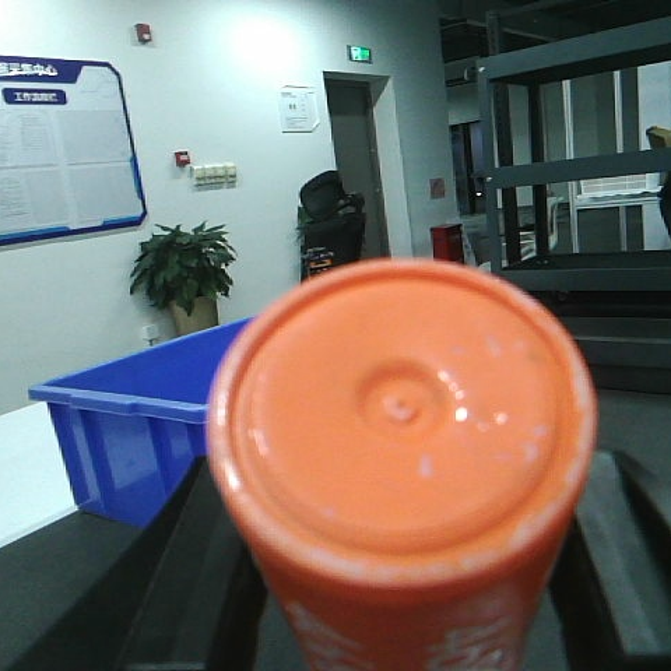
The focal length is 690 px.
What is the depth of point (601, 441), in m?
0.921
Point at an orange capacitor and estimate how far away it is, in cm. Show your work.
Pixel: (401, 429)
Edge pixels: (211, 465), (587, 465)
Size in pixels = 587 − 211 = 376 px
Actual size ≈ 4.5 cm
Distance = focal length × actual size ÷ size in pixels = 690 × 4.5 ÷ 376 = 8.3 cm
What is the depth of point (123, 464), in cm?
82.3
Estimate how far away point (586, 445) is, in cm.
8.2
